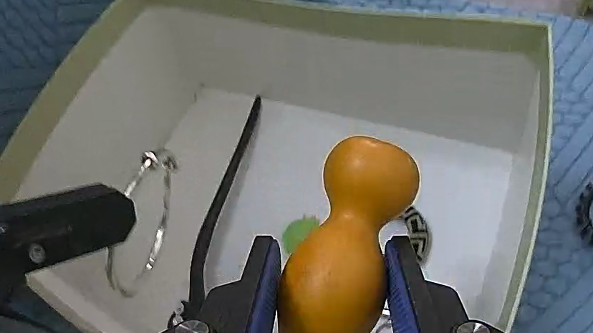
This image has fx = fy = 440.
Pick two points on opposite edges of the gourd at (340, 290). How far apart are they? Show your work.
Real span ≈ 2.7 cm
Edge pixels: (282, 273), (382, 304)
Apparent span = sqrt((382 - 282)^2 + (304 - 273)^2) = 105 px
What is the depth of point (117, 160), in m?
0.27
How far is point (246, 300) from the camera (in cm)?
9.1
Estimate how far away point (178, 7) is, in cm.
24.8
